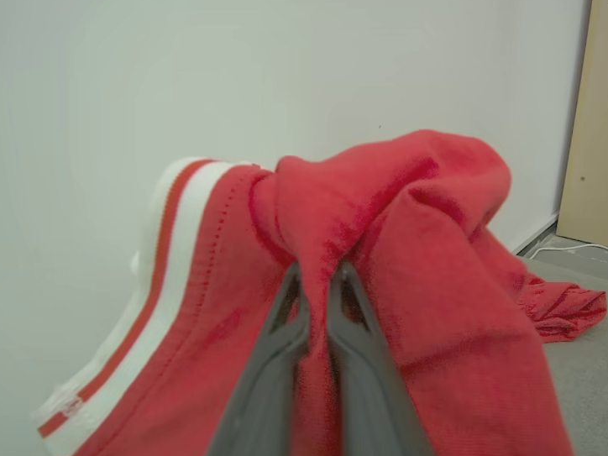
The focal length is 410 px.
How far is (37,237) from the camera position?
14.84 inches

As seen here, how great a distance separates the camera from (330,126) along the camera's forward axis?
57.8cm

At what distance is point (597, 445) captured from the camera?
0.327 m

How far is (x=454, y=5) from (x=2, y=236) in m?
0.717

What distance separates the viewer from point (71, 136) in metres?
0.380

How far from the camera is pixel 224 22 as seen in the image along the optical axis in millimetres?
442

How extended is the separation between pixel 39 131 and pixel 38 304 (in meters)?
0.162

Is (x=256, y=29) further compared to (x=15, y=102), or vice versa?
(x=256, y=29)

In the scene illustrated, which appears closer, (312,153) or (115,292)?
(115,292)

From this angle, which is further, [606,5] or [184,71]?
[606,5]

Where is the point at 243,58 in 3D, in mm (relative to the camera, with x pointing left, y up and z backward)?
(70, 195, -471)

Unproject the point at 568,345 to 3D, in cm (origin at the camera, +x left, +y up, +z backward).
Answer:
(-29.7, -13.2, -45.0)

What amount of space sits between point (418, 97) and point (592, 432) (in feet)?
1.697

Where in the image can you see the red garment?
[395,276]

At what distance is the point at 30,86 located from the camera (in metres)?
0.351

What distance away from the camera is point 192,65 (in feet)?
1.434

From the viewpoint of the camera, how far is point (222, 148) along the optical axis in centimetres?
48.2

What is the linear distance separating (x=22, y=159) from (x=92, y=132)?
65 millimetres
